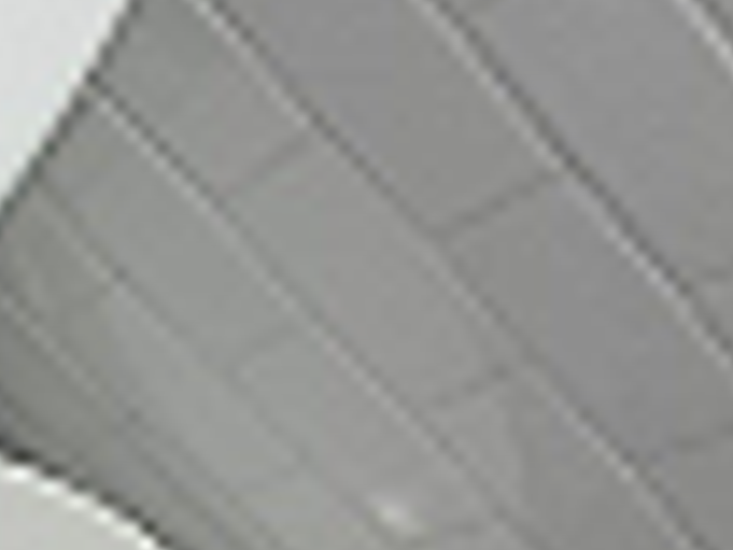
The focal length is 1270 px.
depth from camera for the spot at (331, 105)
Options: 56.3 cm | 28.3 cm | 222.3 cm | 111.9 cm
56.3 cm

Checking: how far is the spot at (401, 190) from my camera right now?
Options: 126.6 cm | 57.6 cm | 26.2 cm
57.6 cm

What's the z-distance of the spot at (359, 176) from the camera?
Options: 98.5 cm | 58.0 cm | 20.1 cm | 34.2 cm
58.0 cm

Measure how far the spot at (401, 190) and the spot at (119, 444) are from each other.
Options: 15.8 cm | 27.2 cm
27.2 cm

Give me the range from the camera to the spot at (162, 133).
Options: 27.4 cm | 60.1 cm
60.1 cm

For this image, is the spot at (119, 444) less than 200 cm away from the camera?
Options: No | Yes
Yes

